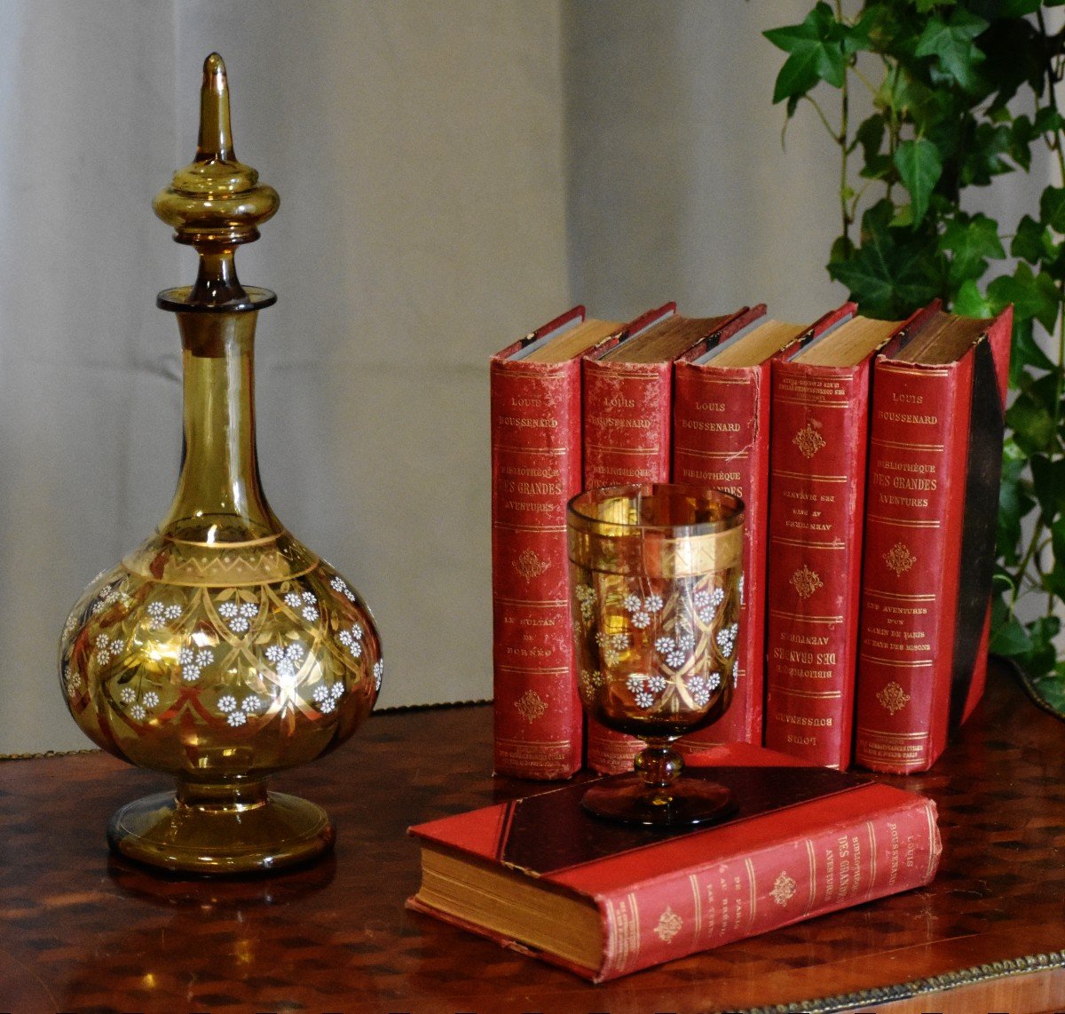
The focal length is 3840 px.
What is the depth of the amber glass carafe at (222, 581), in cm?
141.5
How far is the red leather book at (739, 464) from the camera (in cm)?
150.5
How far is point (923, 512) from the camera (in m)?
1.526
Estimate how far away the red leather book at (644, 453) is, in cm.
150.5
